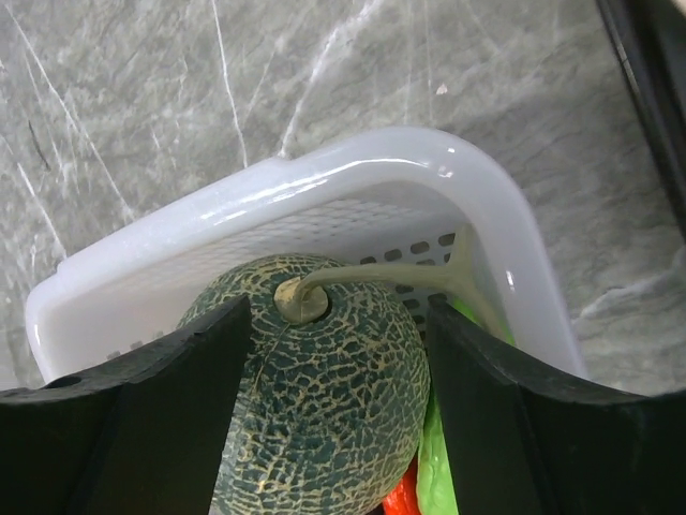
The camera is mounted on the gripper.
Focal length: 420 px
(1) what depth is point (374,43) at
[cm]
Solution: 20.8cm
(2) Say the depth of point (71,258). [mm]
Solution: 191mm
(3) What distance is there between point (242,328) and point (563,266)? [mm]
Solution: 147mm
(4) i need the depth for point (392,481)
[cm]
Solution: 15.5cm
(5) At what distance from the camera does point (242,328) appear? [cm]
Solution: 14.0cm
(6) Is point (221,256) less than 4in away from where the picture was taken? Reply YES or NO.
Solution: NO
